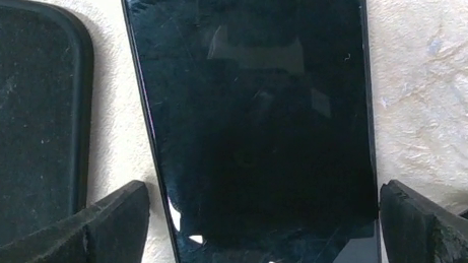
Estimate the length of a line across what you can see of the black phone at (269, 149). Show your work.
Actual size ~ 7.2 cm
Endpoints: (156, 166), (373, 135)
Size in pixels = sqrt((373 - 156)**2 + (166 - 135)**2) = 219 px
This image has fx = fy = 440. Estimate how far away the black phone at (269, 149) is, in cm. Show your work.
Depth = focal length * actual size / size in pixels = 440 * 7.2 / 219 = 14.5 cm
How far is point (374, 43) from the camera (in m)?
0.140
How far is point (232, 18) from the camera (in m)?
0.130
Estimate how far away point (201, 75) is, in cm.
13.5
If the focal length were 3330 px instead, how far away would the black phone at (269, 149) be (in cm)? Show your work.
Depth = focal length * actual size / size in pixels = 3330 * 7.2 / 219 = 109.5 cm
